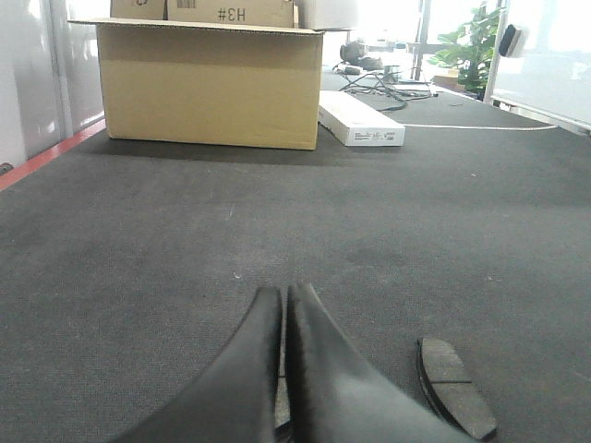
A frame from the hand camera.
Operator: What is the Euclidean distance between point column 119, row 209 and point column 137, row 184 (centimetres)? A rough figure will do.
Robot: roughly 11 cm
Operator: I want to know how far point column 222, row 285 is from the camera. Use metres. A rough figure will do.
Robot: The depth is 0.47 m.
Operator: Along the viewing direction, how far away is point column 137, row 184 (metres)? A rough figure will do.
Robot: That's 0.74 m.
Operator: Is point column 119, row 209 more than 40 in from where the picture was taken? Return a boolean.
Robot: false
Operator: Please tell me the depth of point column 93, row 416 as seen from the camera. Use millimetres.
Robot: Around 309 mm.
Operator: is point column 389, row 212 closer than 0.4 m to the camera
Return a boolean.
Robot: false
